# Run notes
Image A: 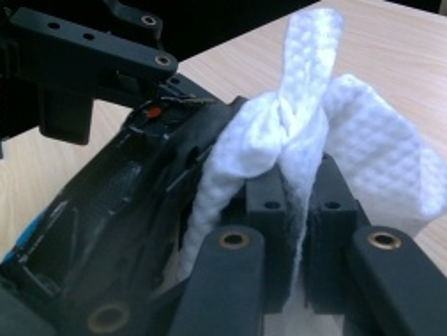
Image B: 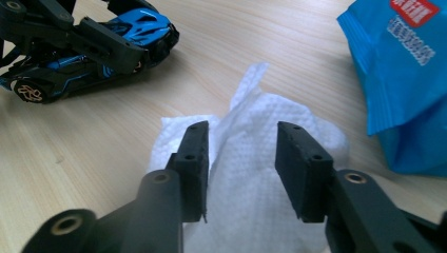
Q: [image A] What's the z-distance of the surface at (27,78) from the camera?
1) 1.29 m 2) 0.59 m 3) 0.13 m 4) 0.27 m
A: 3
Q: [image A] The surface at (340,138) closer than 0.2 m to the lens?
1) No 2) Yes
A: 2
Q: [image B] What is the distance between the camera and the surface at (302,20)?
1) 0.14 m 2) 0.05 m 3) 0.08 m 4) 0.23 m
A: 4
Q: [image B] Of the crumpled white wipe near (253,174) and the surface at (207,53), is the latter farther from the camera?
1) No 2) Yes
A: 2
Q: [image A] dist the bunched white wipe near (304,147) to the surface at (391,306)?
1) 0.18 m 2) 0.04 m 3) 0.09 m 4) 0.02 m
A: 2
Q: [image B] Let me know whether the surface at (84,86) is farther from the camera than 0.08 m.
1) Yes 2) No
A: 1
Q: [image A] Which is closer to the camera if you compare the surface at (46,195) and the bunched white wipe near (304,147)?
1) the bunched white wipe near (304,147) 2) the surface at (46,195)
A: 1
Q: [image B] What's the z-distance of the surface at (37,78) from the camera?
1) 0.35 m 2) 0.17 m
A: 2
